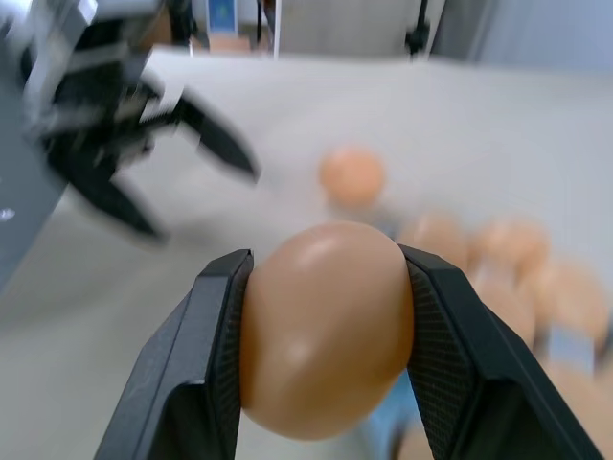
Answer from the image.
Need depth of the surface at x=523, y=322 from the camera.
That's 6.5 in.
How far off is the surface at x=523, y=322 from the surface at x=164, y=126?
roughly 8.8 in
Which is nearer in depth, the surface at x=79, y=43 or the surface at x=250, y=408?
the surface at x=250, y=408
